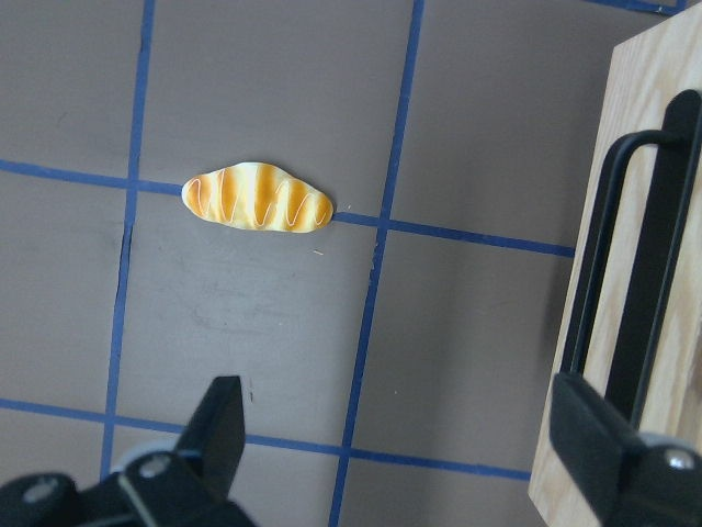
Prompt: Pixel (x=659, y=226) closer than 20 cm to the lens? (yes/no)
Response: No

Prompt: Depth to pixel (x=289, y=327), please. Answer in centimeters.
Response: Somewhere near 49.6 cm.

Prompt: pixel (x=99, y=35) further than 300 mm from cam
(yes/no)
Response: Yes

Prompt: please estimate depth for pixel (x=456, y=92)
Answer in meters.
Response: That's 0.467 m.

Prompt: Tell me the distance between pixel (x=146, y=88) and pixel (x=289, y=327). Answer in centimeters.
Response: roughly 25.3 cm

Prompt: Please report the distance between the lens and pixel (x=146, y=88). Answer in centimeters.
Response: Maybe 45.7 cm.

